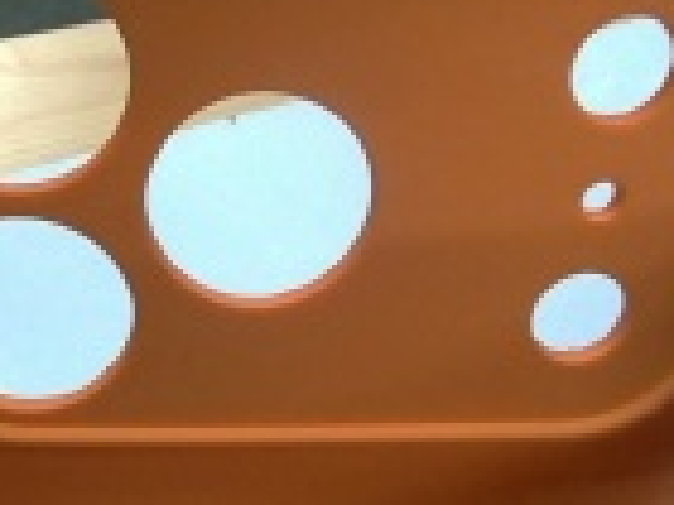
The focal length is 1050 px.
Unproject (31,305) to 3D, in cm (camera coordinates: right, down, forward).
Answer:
(-11.1, 2.0, 37.2)

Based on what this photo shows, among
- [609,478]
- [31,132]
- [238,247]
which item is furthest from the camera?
[31,132]

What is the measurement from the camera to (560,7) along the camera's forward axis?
7.8 centimetres

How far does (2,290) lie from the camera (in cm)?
37.2

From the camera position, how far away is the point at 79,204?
0.079 m

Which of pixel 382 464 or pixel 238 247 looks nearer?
pixel 382 464

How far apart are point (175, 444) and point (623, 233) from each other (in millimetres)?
40

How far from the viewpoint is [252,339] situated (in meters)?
0.086

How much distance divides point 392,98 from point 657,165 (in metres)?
0.022

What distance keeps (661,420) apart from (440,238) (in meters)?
0.027

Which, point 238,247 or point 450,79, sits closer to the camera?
point 450,79

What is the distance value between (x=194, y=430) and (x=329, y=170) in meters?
0.374

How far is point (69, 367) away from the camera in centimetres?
35.9

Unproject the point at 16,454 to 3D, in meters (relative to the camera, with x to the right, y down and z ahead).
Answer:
(-0.027, 0.017, 0.087)

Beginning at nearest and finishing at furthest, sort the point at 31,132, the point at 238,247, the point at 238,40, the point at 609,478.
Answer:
the point at 238,40 → the point at 609,478 → the point at 238,247 → the point at 31,132

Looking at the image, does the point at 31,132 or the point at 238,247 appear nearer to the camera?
the point at 238,247

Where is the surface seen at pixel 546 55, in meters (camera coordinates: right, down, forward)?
(0.015, -0.015, 0.079)

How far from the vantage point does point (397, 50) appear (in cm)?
7.7

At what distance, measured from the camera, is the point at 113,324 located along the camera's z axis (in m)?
0.376

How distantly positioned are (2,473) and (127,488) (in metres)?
0.011

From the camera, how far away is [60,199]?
79mm

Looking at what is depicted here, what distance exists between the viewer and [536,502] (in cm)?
9.7

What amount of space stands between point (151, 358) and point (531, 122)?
0.035 meters
